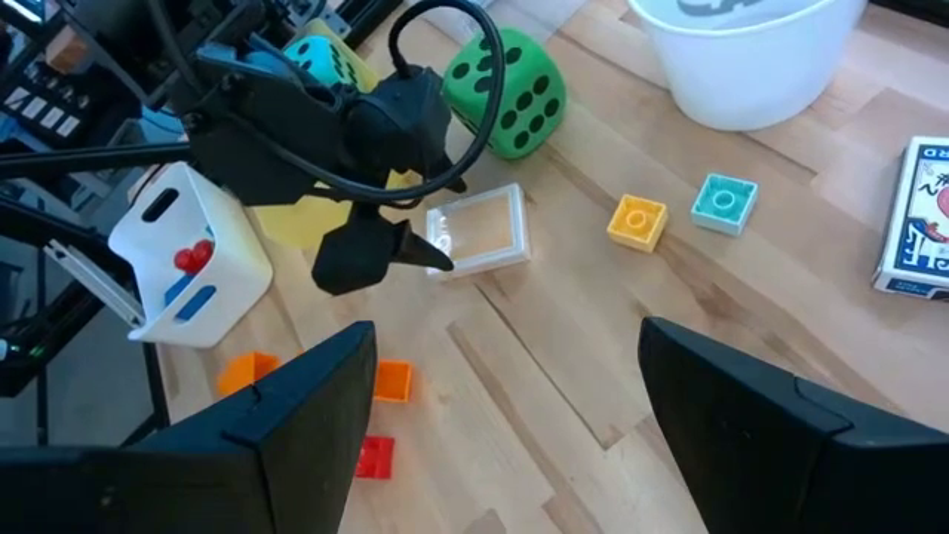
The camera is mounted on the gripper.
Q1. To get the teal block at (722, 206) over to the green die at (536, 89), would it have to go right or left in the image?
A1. Left.

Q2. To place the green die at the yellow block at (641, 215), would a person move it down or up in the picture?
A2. Down.

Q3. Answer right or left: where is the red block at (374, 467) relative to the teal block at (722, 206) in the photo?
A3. Left.

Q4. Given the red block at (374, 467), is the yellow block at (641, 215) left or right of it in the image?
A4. Right.

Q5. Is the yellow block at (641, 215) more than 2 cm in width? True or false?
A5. True.

